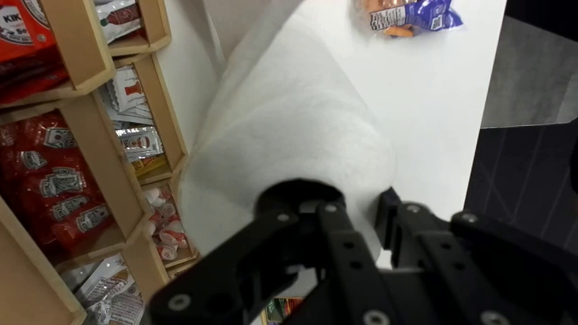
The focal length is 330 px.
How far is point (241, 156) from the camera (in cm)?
13.7
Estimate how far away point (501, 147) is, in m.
1.399
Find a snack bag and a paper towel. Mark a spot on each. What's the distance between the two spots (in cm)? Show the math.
Snack bag: pixel (396, 17), depth ~ 34.4 cm
Paper towel: pixel (290, 129), depth ~ 13.4 cm
Gap across the image ~ 17.6 cm
Depth gap = 34.4 - 13.4 = 21.0 cm
Total distance = sqrt(gap across the image**2 + depth gap**2) = sqrt(17.6**2 + 21.0**2) = 27.4 cm
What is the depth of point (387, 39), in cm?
38.8
